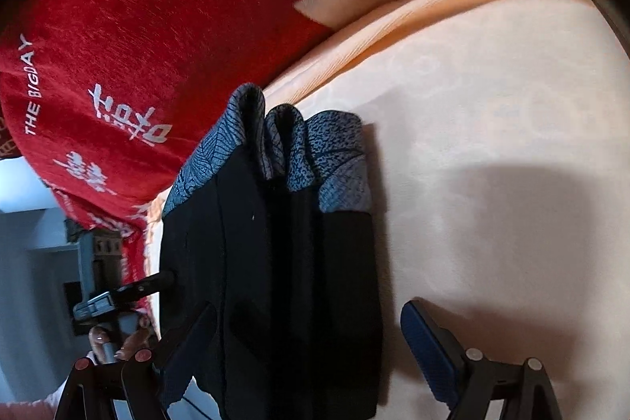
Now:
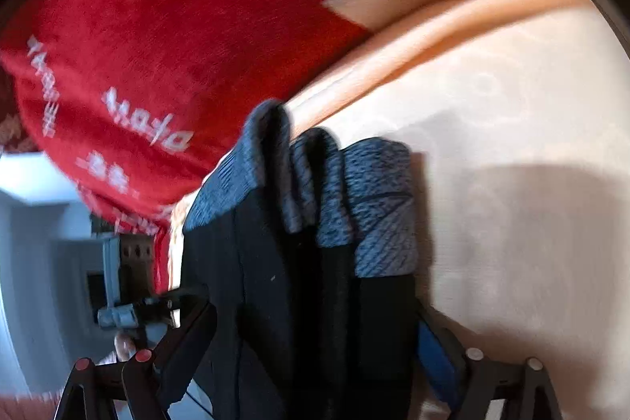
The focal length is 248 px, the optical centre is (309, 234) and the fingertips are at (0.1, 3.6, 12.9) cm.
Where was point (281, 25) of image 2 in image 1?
[257, 26]
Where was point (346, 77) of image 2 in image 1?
[310, 69]
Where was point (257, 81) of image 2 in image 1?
[233, 76]
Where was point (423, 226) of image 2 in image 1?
[376, 182]
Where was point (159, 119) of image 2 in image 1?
[140, 113]
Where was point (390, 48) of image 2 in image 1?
[349, 41]
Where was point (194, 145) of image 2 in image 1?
[171, 138]
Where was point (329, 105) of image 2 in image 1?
[295, 94]
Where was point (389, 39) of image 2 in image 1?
[347, 34]
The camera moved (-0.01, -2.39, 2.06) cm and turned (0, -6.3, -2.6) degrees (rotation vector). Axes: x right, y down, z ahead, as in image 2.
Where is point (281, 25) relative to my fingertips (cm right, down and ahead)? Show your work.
In image 1: (257, 26)
Lens distortion: too large to triangulate
Estimated depth ~ 11.2 cm
Right of the camera ~ -1.7 cm
Down from the camera ~ -13.0 cm
Offset = (right, down, depth) - fingertips = (-1.7, -13.0, 11.2) - (0.1, 3.6, 12.9) = (-1.8, -16.6, -1.7) cm
Is that point where the fingertips would close? no
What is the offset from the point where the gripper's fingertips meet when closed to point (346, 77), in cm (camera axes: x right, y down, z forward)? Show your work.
In image 1: (310, 69)
Lens distortion: too large to triangulate
Estimated depth ~ 14.7 cm
Right of the camera ~ 2.6 cm
Down from the camera ~ -11.0 cm
Offset = (right, down, depth) - fingertips = (2.6, -11.0, 14.7) - (0.1, 3.6, 12.9) = (2.5, -14.6, 1.8) cm
Is that point where the fingertips would close? no
